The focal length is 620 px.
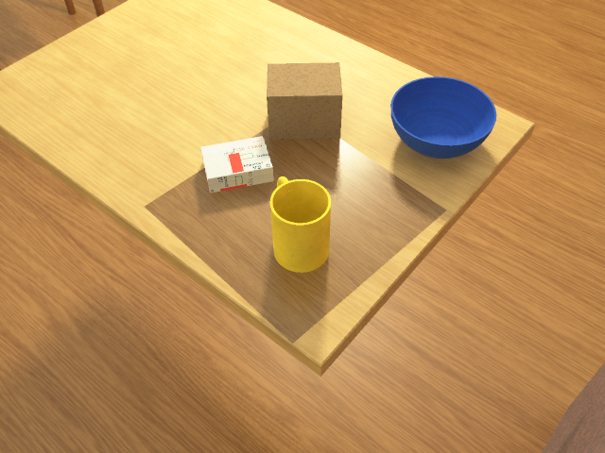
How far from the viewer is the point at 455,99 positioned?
3.172 feet

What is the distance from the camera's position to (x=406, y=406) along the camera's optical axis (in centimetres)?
141.0

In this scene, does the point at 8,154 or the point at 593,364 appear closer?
the point at 593,364

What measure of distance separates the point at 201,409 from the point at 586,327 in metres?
0.951

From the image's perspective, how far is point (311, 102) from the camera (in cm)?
90.3

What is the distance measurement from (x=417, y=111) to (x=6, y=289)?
3.943 feet

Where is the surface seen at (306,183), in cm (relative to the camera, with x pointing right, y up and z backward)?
(0.5, 5.3, -77.3)

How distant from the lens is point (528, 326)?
5.044ft

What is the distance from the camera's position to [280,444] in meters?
1.358

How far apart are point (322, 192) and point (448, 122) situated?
1.029ft

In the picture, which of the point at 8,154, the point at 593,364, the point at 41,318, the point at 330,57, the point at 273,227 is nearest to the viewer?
the point at 273,227

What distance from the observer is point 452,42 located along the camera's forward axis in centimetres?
228.3

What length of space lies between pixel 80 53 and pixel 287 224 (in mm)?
613

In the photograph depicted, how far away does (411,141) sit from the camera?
88.2 cm

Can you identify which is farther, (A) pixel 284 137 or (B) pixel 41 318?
(B) pixel 41 318

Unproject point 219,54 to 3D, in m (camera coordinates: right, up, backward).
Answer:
(-0.146, 0.305, -1.100)

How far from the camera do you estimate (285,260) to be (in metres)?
0.793
